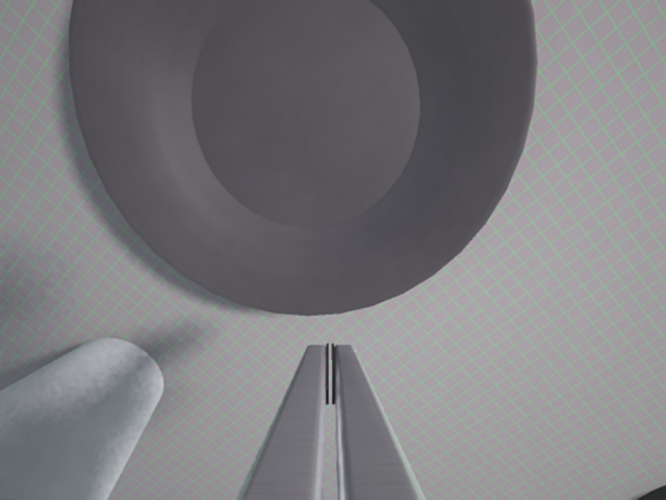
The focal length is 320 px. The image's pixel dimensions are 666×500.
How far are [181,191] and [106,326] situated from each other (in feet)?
0.356

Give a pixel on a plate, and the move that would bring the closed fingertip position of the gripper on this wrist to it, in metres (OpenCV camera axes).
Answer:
(304, 136), offset (-0.013, -0.089, 0.047)

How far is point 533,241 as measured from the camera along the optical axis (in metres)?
0.172

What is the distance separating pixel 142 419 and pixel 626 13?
0.312 m

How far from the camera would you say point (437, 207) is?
154 mm

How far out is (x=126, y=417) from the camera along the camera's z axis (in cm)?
16.9

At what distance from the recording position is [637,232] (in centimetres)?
16.9

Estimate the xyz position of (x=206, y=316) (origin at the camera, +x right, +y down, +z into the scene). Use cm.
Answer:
(-7.7, 4.0, 19.5)

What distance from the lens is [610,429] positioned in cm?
20.9

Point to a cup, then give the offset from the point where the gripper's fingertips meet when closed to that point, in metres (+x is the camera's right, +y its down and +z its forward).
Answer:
(76,422), offset (-0.116, 0.044, 0.036)

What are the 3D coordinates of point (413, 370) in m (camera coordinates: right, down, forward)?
(0.051, 0.075, 0.201)

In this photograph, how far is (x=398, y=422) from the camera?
21.4 centimetres

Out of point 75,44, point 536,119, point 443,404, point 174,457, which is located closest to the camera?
point 75,44

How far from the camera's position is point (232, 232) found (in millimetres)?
167

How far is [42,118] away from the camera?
6.40 inches

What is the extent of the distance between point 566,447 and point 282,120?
10.74 inches

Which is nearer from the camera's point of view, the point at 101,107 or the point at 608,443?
the point at 101,107

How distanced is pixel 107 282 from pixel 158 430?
0.113 meters

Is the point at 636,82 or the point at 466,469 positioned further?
the point at 466,469
